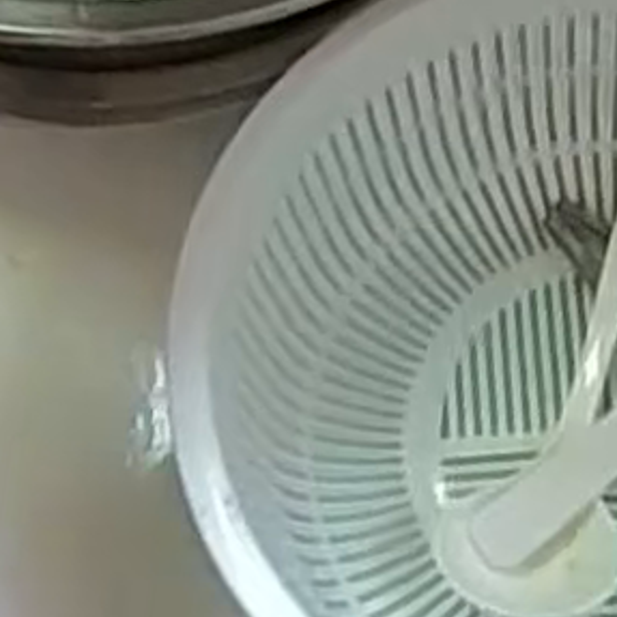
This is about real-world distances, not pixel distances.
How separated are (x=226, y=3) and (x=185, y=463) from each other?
144 millimetres

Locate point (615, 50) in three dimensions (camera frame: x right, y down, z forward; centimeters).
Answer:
(10.8, -9.1, 54.0)

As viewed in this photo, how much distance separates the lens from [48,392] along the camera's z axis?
1.993ft

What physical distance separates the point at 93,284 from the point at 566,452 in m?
0.20

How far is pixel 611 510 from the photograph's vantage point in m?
0.53

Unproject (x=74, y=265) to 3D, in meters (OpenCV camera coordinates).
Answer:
(-0.090, -0.017, 0.616)

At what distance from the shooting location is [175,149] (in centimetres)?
61.5

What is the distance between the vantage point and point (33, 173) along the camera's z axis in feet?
2.03

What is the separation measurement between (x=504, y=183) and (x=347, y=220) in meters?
0.07

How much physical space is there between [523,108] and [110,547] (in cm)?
22.1

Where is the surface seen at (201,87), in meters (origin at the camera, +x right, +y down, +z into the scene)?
(-0.036, -0.075, 0.528)

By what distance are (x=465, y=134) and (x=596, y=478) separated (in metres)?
0.13

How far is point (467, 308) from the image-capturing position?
0.57 meters

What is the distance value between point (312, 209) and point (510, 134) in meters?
0.09

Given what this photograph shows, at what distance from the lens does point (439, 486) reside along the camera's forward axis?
1.784 feet

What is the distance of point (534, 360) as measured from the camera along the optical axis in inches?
22.10

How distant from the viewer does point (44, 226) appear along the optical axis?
0.62m

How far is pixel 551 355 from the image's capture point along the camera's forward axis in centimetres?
56.1
